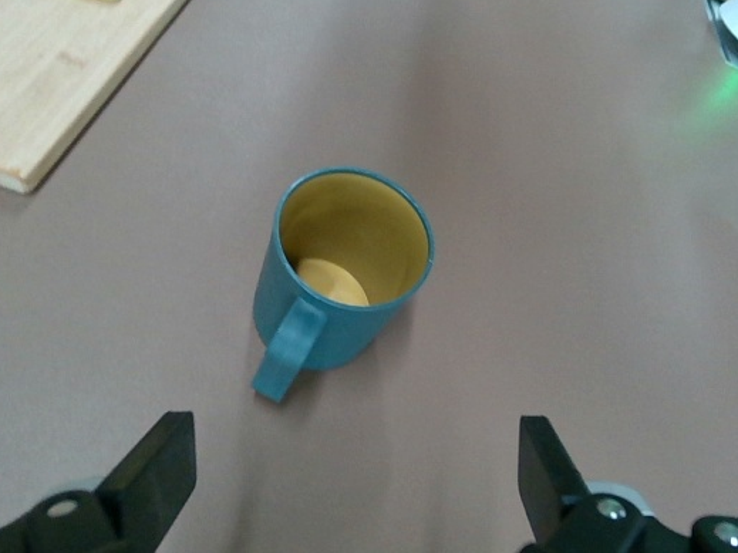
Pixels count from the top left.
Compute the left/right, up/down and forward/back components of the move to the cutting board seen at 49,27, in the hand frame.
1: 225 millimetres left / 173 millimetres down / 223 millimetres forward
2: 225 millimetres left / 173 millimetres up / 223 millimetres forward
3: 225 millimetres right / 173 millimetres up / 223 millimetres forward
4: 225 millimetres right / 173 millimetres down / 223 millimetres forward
2
